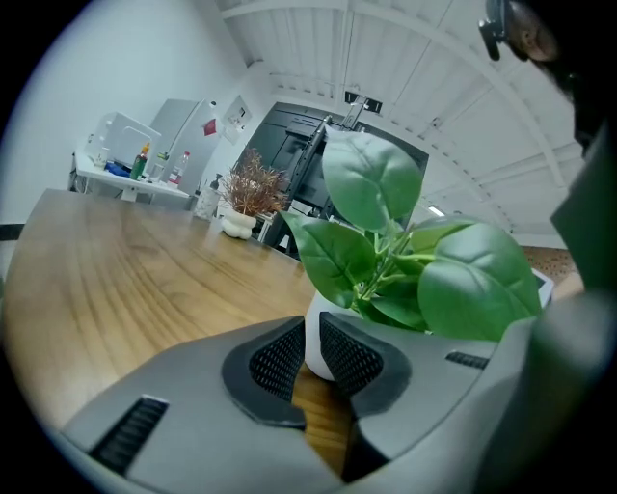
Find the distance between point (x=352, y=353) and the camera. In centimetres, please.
Somewhere near 6.9 centimetres.
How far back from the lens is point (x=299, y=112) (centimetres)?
That's 82.3 centimetres.
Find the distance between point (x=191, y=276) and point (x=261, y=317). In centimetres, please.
I get 11.6 centimetres.
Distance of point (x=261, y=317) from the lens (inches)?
It's about 6.6 inches away.
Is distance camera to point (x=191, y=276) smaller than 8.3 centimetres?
No.
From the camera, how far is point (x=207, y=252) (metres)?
0.261 metres or so.
